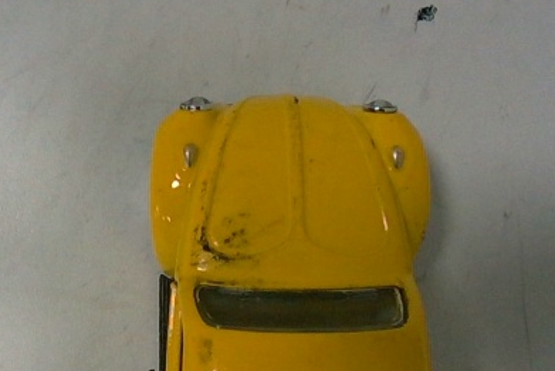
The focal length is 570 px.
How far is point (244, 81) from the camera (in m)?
0.111
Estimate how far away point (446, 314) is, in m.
0.113
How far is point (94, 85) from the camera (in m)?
0.109
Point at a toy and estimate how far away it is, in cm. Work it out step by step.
Pixel: (295, 339)
Edges: (167, 347), (429, 343)
Span in pixels = √((429 − 167)² + (347 − 343)²) = 262 px
Actual span ≈ 3.7 cm
Depth = focal length × actual span ÷ span in pixels = 570 × 3.7 ÷ 262 = 8.0 cm
